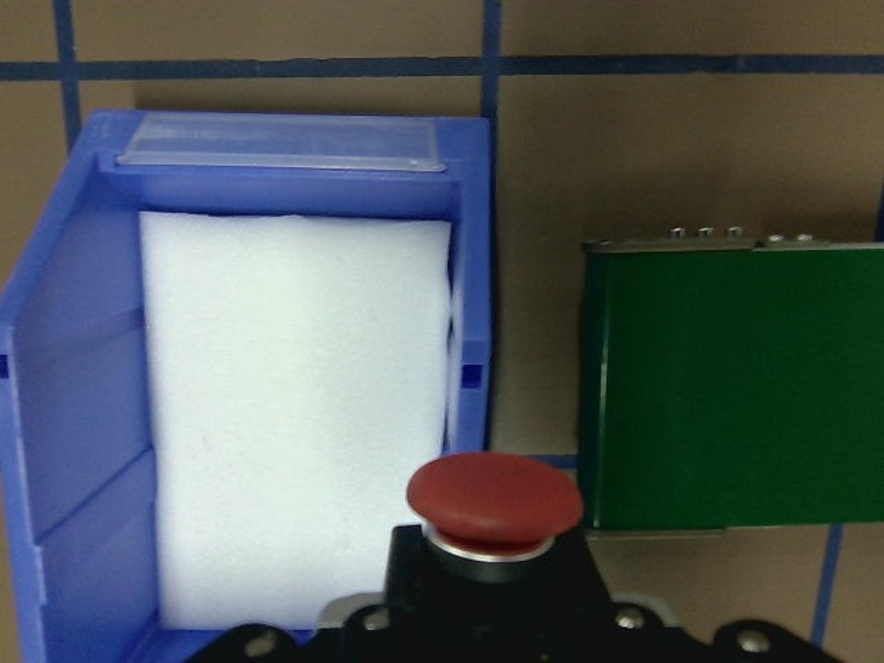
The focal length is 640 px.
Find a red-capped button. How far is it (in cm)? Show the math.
Location: (489, 500)
Opposite edges: (408, 495), (581, 508)
Size in the image = √((581 − 408)² + (508 − 495)²) = 173 px
Physical size ≈ 4.1 cm
Distance = focal length × physical size / size in the image = 640 × 4.1 / 173 = 15.2 cm
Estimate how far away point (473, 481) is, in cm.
15.4
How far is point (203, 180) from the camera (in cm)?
31.9
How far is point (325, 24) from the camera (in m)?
0.355
